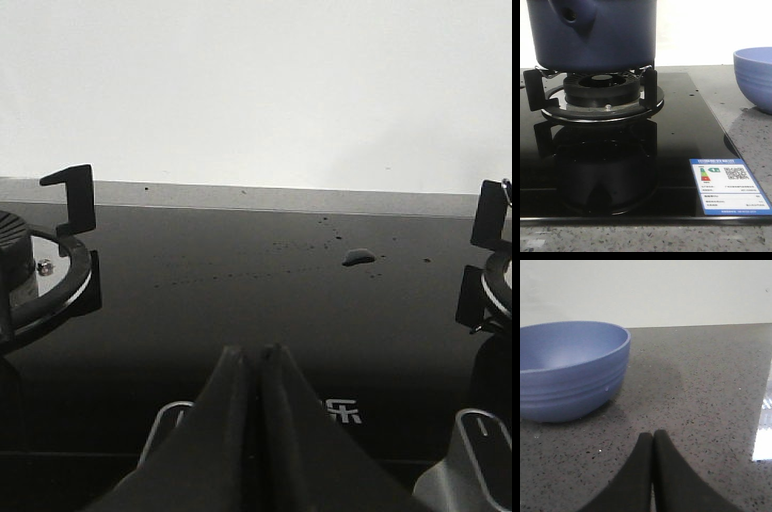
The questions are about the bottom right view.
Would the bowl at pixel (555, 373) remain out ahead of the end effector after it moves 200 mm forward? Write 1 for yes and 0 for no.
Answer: 0
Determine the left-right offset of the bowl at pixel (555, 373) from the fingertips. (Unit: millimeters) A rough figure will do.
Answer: left 72
